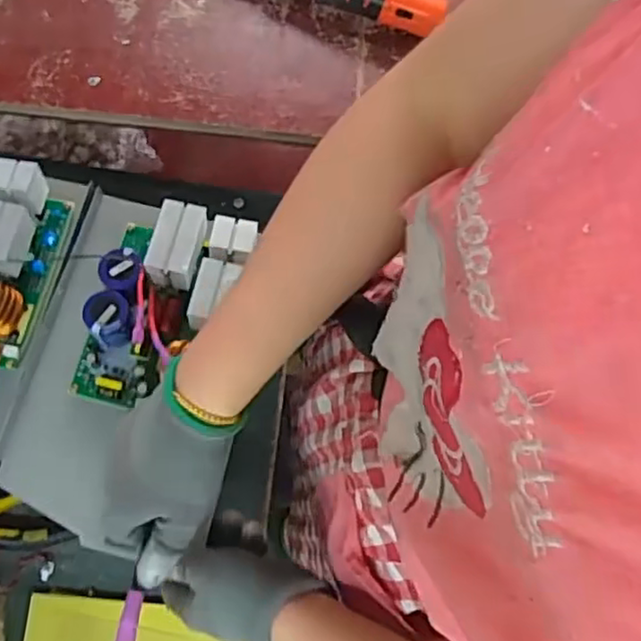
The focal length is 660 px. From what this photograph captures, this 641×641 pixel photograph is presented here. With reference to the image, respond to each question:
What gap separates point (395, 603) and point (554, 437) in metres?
0.243

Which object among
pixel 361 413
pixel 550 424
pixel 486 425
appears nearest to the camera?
pixel 550 424

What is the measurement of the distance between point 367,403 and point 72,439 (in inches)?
9.09

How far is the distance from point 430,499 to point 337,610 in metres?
0.142

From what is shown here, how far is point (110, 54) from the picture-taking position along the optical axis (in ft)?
2.058

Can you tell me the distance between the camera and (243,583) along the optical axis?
427 millimetres

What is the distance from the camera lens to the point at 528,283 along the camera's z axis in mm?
209

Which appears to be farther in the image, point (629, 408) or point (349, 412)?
point (349, 412)

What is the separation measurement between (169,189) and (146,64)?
4.96 inches

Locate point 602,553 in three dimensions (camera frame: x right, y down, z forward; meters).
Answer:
(0.077, 0.064, 0.200)

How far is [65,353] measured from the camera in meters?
0.504

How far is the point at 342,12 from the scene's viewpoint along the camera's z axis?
0.675 meters

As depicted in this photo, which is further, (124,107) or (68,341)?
(124,107)

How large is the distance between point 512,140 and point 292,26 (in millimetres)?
502

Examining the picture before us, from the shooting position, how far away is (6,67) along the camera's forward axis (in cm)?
61.4

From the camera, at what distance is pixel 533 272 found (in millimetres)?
208

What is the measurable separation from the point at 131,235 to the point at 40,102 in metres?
0.184

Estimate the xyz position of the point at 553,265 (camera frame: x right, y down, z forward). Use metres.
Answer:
(0.067, -0.017, 0.203)

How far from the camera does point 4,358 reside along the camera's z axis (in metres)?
0.492

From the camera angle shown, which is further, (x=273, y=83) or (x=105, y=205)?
(x=273, y=83)

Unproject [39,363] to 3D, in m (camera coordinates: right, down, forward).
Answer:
(-0.221, 0.033, 0.502)

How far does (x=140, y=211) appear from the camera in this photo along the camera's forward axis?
22.34 inches

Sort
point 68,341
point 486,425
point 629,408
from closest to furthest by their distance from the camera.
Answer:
point 629,408 < point 486,425 < point 68,341
